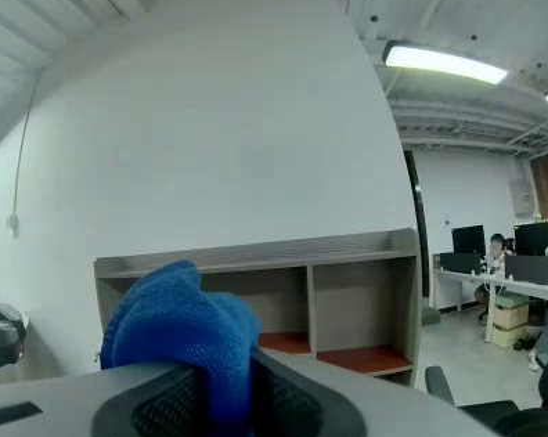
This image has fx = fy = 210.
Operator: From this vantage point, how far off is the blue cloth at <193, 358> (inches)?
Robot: 3 in
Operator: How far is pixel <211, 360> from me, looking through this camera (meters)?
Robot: 0.08 m
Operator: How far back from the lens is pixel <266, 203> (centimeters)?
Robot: 61 cm
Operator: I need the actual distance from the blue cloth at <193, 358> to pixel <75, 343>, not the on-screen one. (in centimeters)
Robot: 110 cm
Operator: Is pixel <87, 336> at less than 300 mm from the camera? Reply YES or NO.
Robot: NO
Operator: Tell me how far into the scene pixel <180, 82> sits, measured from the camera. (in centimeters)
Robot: 71 cm
